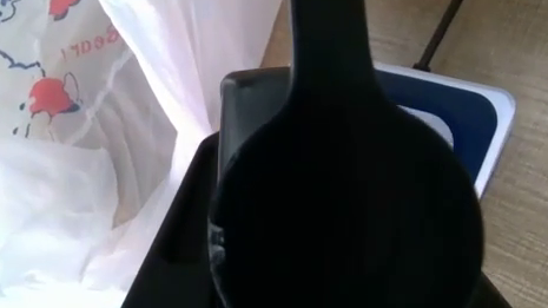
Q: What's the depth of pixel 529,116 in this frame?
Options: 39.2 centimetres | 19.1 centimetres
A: 19.1 centimetres
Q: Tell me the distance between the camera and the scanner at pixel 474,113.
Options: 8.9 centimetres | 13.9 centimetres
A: 13.9 centimetres
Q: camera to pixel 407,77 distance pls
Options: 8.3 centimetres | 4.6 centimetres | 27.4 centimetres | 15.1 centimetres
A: 15.1 centimetres
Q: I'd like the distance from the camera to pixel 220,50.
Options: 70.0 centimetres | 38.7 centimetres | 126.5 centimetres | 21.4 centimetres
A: 21.4 centimetres
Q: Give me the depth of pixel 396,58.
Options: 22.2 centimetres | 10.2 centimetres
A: 22.2 centimetres
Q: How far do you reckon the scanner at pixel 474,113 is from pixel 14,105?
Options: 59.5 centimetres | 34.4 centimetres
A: 34.4 centimetres
